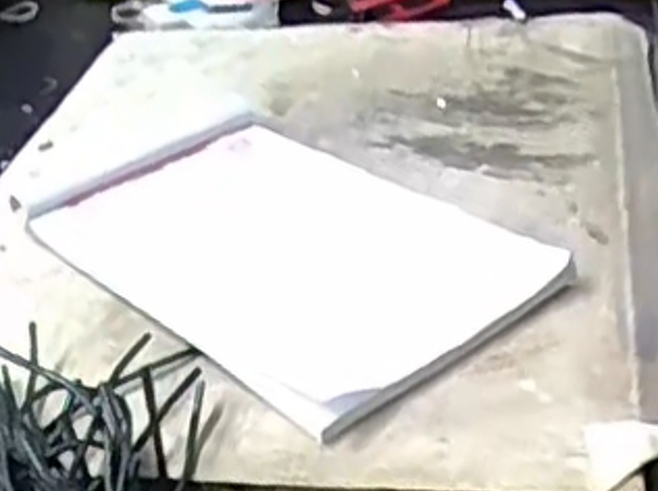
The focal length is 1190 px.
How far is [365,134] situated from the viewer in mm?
586

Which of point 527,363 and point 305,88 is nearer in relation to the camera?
point 527,363

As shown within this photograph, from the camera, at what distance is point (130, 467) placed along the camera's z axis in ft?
1.21

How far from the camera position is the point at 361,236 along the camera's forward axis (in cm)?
54.2

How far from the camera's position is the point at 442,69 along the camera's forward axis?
642mm

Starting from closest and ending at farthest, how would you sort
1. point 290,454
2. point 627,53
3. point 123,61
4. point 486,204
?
1. point 290,454
2. point 486,204
3. point 627,53
4. point 123,61

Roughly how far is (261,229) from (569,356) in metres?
0.19

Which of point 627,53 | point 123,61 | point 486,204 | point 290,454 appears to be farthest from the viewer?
point 123,61

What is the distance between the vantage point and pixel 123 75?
69.4 centimetres

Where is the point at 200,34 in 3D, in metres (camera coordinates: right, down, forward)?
(-0.081, -0.134, 0.751)

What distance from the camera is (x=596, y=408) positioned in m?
0.39

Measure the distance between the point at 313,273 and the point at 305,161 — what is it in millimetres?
54

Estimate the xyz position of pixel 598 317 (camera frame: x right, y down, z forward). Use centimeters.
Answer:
(9.8, 2.6, 43.8)

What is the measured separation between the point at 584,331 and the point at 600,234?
7.0 cm

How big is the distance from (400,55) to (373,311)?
0.19 metres

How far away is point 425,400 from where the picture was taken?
40.5 centimetres

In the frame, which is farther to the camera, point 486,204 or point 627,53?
point 627,53

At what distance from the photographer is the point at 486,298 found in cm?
49.5

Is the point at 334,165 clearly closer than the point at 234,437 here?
No

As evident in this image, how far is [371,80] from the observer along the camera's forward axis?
0.65 meters

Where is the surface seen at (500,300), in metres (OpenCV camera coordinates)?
(0.070, 0.022, 0.490)

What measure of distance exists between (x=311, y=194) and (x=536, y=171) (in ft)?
0.34

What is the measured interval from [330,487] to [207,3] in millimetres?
518
